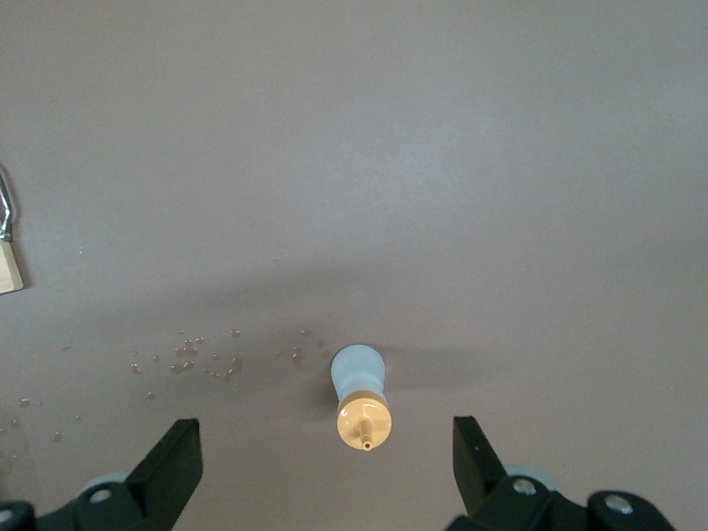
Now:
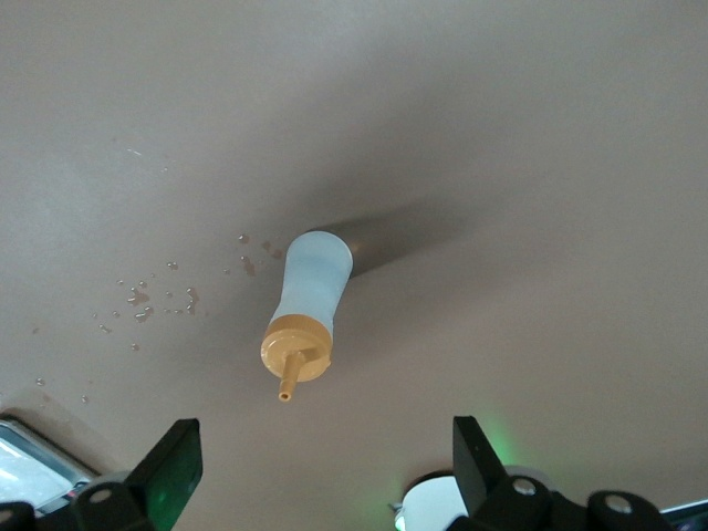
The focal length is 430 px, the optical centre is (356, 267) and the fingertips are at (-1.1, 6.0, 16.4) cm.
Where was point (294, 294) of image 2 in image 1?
[364, 380]
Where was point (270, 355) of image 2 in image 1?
[349, 415]
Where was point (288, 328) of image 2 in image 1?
[371, 398]
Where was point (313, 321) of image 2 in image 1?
[383, 401]
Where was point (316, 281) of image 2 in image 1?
[376, 377]
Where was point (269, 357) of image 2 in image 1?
[347, 417]
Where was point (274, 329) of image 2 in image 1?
[357, 397]
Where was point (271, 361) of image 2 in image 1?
[348, 420]
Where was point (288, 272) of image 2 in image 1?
[346, 366]
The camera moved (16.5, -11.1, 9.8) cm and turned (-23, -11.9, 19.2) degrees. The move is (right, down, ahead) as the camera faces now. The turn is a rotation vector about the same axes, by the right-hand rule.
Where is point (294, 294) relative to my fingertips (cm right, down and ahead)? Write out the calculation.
In image 1: (364, 380)
Lens distortion: small
Without the rotation = (364, 380) rotated by (23, 11.9, -19.2) degrees = (462, 183)
Disparity in x = 462 - 294 = 168 px
Pixels from centre = 462 - 356 = 106 px
Depth = (focal length · move right - pixels from centre · move ahead) / disparity = (430 · 16.5 - 106 · 9.8) / 168 = (7095 - 1038.8) / 168 = 6056.2 / 168 = 36.0 cm
Right of the camera = (x - centre x) · depth / focal length = (294 - 356) · 36.0 / 430 = -5.2 cm
Down from the camera = (y - centre y) · depth / focal length = (294 - 267) · 36.0 / 430 = 2.3 cm
From the fingertips = (right, down, depth) - fingertips = (-5.2, 2.3, 36.0) - (-1.1, 6.0, 16.4) = (-4.1, -3.7, 19.6) cm
Is that point where the fingertips would close? no
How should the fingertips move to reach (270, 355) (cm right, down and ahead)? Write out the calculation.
In image 1: (349, 415)
Lens distortion: small
Without the rotation = (349, 415) rotated by (23, 11.9, -19.2) degrees = (457, 220)
Disparity in x = 457 - 270 = 187 px
Pixels from centre = 457 - 356 = 101 px
Depth = (focal length · move right - pixels from centre · move ahead) / disparity = (430 · 16.5 - 101 · 9.8) / 187 = (7095 - 989.8) / 187 = 6105.2 / 187 = 32.6 cm
Right of the camera = (x - centre x) · depth / focal length = (270 - 356) · 32.6 / 430 = -6.5 cm
Down from the camera = (y - centre y) · depth / focal length = (355 - 267) · 32.6 / 430 = 6.7 cm
From the fingertips = (right, down, depth) - fingertips = (-6.5, 6.7, 32.6) - (-1.1, 6.0, 16.4) = (-5.4, 0.7, 16.2) cm
Is that point where the fingertips would close? no
